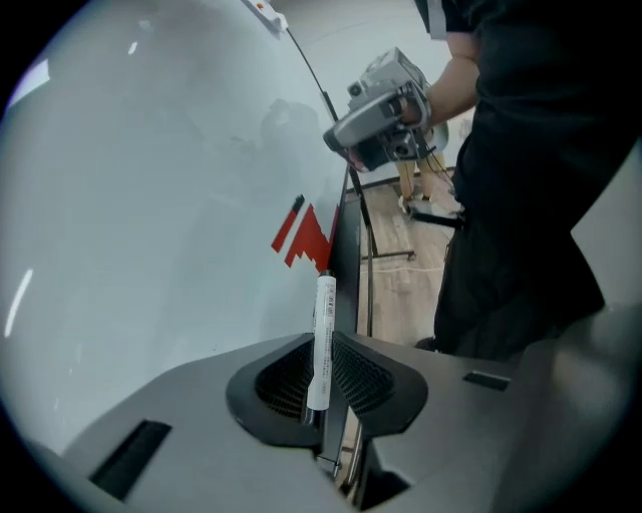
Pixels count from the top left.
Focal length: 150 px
Which lies at the greater depth: the point seen at (x=323, y=330) or the surface at (x=276, y=162)? Use a full sentence.
=> Comparing the point seen at (x=323, y=330) with the surface at (x=276, y=162), the object at greater depth is the surface at (x=276, y=162).
Range to the surface at (x=227, y=276)? A rough figure will do. Use a full sentence.
=> Along the camera's viewing axis, the surface at (x=227, y=276) is 9 centimetres out.
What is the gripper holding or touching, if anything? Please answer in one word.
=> Marker
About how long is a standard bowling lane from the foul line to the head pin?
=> About 18 metres (60 feet)
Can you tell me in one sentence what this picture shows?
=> A gripper's dark jaws are around a white marker-like stick in front of a glossy white board with red marks, while a person in dark clothes stands to the right holding a grey device.
